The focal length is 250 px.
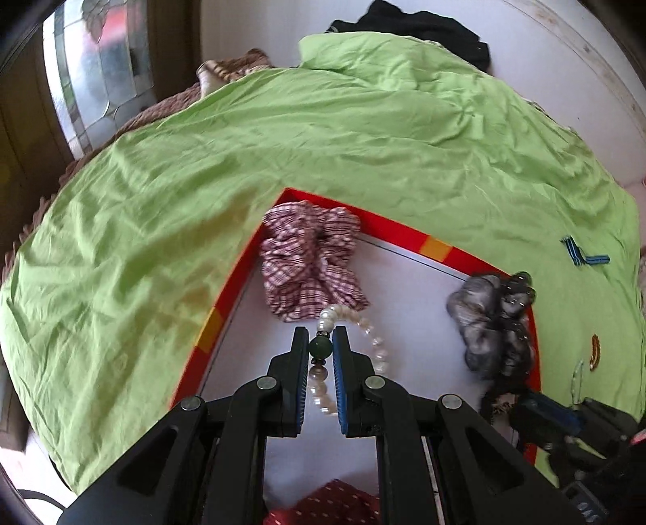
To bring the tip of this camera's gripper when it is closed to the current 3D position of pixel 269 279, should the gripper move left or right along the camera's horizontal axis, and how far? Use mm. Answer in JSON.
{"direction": "left", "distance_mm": 29}

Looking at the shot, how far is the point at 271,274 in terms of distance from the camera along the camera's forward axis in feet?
0.461

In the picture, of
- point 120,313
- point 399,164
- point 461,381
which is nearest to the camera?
point 120,313

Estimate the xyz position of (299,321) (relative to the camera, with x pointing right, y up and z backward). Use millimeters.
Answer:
(-14, -34, -161)

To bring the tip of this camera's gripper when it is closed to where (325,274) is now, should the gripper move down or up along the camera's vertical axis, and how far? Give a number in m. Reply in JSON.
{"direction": "up", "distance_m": 0.032}

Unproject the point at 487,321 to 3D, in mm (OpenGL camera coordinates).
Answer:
(123, -38, -151)

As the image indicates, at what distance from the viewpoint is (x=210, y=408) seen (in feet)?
0.220

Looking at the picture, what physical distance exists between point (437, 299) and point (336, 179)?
0.504 feet

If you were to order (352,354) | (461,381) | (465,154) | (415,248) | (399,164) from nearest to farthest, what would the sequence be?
(352,354)
(461,381)
(415,248)
(399,164)
(465,154)

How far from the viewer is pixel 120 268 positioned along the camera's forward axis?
13.9cm

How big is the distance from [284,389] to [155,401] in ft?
0.339

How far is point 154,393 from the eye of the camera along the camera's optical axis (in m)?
0.114

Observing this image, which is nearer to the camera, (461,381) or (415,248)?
(461,381)

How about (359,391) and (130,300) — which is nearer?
(359,391)

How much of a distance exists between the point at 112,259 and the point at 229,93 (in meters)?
0.334

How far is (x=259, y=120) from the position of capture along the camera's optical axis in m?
0.303

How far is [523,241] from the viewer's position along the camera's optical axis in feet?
0.899

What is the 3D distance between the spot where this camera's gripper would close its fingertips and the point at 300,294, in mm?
31

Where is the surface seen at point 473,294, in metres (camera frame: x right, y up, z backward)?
(0.119, -0.019, -0.167)

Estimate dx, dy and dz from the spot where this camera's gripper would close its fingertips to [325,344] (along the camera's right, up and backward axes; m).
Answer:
(0.002, 0.000, 0.017)

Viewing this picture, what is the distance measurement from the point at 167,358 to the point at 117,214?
144 millimetres

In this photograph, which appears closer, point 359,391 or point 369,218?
point 359,391

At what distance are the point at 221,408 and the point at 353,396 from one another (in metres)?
0.045

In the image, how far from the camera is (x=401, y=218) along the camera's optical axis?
0.797 feet

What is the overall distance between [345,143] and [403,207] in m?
0.121

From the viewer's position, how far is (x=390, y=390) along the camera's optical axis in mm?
75

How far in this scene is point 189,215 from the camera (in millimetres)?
181
